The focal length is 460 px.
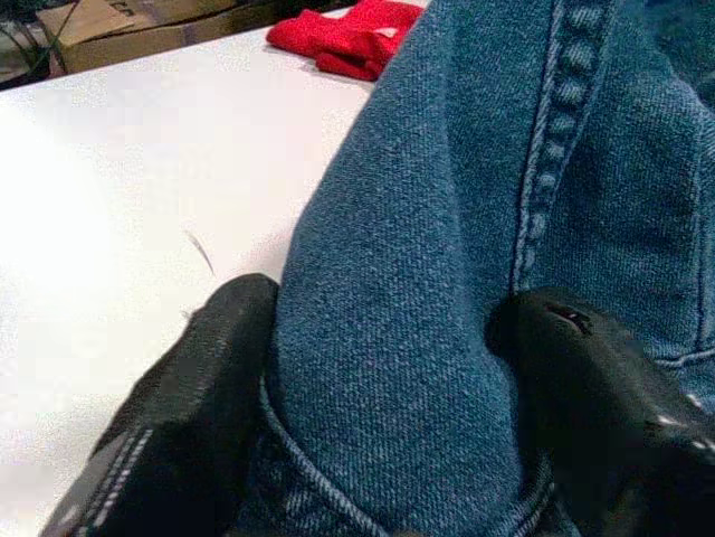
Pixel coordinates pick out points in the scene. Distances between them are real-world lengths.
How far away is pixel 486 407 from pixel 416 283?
24mm

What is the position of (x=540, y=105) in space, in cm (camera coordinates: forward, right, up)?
(9.3, 3.7, 3.4)

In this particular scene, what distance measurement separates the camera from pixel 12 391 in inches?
6.58

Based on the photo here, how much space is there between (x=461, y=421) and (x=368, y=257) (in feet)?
0.105

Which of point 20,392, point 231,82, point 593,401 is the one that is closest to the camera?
point 593,401

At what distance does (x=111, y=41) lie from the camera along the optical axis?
2.945 ft

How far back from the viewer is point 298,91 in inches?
13.64

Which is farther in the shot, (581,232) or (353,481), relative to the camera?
(581,232)

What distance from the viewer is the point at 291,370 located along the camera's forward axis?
0.081 metres

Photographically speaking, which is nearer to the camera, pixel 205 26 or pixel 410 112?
pixel 410 112

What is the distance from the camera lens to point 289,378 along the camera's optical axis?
81 mm

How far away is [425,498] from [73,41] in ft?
3.582

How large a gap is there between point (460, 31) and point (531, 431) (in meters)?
0.080

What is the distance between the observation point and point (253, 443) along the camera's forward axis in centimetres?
7.9

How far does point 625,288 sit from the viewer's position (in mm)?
104

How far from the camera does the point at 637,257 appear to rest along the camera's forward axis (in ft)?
0.333

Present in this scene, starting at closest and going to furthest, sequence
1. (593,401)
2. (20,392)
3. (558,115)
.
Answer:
(593,401) → (558,115) → (20,392)

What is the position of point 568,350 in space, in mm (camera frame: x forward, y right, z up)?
(77, 35, -14)

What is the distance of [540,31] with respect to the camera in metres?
0.090

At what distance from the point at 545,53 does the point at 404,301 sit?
59 mm

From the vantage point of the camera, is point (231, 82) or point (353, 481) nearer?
point (353, 481)

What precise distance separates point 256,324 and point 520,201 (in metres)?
0.060

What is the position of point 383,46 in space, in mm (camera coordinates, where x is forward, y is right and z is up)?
(337, 17, 167)
